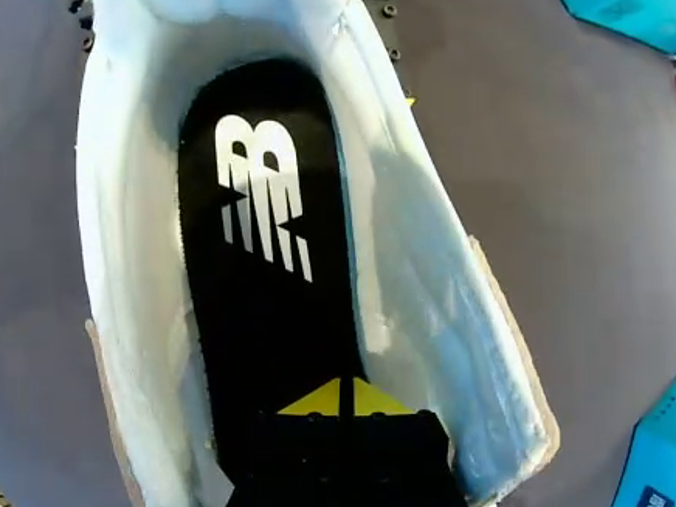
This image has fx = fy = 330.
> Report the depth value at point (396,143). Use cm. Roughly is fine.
7 centimetres
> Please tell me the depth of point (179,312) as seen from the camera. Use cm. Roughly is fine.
10 centimetres
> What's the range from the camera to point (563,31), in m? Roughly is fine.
0.17 metres
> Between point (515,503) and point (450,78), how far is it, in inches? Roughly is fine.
12 inches
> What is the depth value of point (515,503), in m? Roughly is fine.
0.18 metres
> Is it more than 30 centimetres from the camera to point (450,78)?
no
